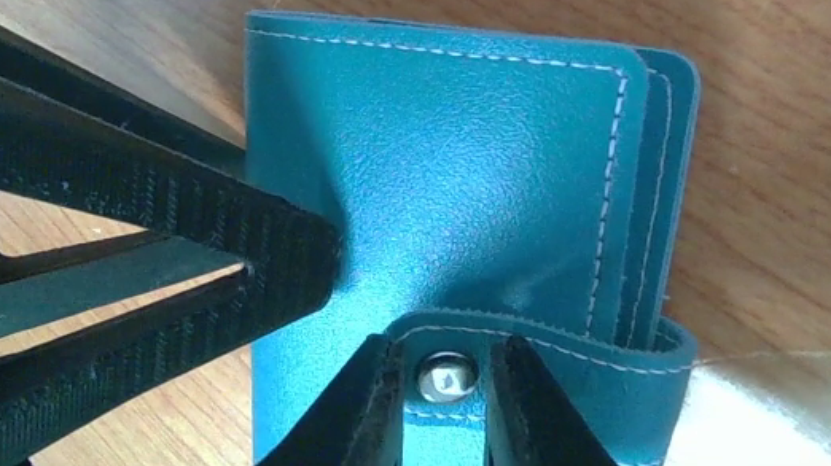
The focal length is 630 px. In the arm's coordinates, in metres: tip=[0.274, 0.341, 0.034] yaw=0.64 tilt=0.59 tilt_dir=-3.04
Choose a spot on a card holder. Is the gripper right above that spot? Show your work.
Card holder: pixel (497, 174)
Where the gripper would land: (451, 360)
Error right in the picture ≈ 0.005 m
Error up in the picture ≈ 0.029 m
Picture right, in the arm's axes = (cos(yaw), sin(yaw)) = (cos(0.64), sin(0.64)) = (0.802, 0.597)
Picture up, in the arm's axes = (-sin(yaw), cos(yaw)) = (-0.597, 0.802)
Move = error right * picture right + error up * picture up = 0.005 * (0.802, 0.597) + 0.029 * (-0.597, 0.802) = (-0.013, 0.026) m
New position = tip + move = (0.274, 0.341) + (-0.013, 0.026) = (0.261, 0.367) m
Length of the move = sqrt((-0.013)^2 + 0.026^2) = 0.029 m
Lined up (within 0.02 m)? 0.029 >= 0.02, so no
